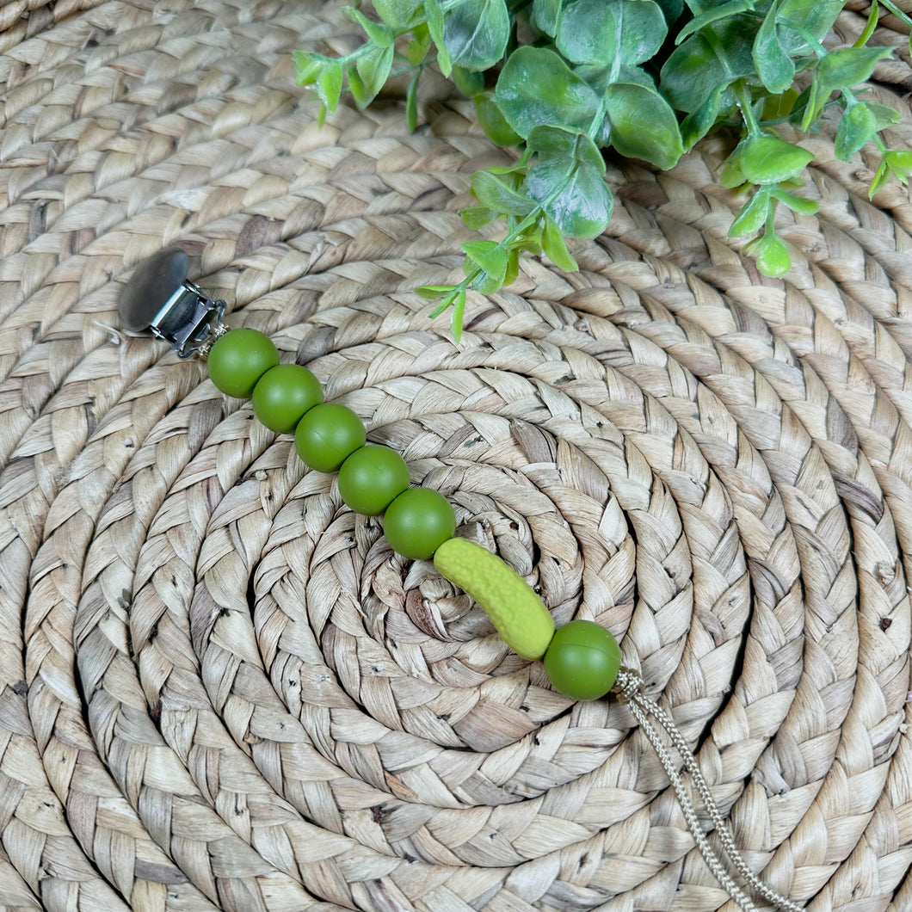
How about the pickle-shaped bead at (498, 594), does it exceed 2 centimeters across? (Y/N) N
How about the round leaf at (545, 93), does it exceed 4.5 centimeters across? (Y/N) N
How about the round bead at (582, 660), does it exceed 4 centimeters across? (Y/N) N
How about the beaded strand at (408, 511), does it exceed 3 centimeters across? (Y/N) N
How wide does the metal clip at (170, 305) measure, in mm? 16
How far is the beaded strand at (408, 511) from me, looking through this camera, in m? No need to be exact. 0.29
